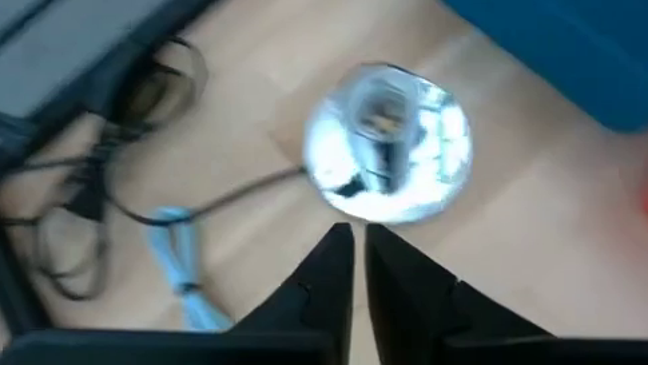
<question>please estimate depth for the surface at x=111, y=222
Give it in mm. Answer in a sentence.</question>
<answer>Along the camera's viewing axis, the surface at x=111, y=222 is 284 mm out.</answer>
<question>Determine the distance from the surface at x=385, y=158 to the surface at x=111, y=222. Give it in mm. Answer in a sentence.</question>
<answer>The real-world distance between the surface at x=385, y=158 and the surface at x=111, y=222 is approximately 189 mm.</answer>
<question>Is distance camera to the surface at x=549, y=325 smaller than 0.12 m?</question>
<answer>no</answer>
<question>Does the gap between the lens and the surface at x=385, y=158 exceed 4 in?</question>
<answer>yes</answer>
